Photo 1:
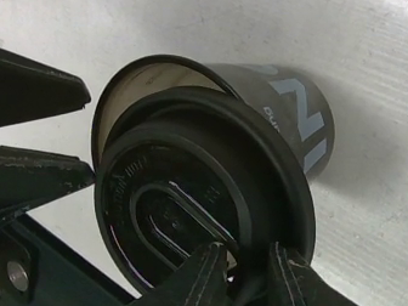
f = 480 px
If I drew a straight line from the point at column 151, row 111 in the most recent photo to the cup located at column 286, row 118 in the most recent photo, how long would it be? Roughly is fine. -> Straight line: 0.05 m.
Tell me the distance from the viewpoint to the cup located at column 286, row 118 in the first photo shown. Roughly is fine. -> 0.18 m, roughly.
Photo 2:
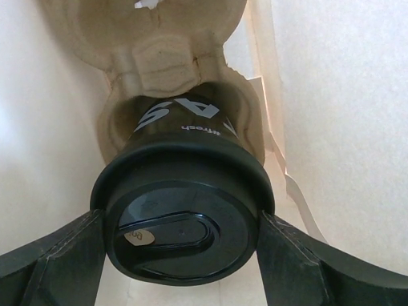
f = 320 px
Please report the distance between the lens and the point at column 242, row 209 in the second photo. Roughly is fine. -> I'd say 0.12 m.
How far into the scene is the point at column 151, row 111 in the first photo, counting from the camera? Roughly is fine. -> It's 0.17 m away.
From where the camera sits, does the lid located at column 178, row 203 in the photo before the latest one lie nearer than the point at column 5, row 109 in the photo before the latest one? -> Yes
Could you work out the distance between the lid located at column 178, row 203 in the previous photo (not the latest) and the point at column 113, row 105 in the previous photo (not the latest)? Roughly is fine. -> They're about 0.05 m apart.
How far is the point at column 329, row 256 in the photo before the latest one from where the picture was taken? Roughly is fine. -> About 0.26 m from the camera.
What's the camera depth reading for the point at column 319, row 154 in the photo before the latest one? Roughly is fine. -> Somewhere near 0.22 m.
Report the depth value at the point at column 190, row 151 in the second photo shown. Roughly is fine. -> I'd estimate 0.13 m.
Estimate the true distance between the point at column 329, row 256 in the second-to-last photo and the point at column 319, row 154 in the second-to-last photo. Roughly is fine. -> My estimate is 0.07 m.
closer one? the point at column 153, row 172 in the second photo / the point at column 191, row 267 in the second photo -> The nearer one is the point at column 153, row 172 in the second photo.
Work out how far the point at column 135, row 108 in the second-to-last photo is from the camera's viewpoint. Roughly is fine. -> Approximately 0.17 m.
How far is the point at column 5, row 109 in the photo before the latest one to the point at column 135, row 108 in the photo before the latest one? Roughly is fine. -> ~0.06 m
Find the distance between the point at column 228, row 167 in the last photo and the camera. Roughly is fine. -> The point at column 228, row 167 in the last photo sits about 0.13 m away.
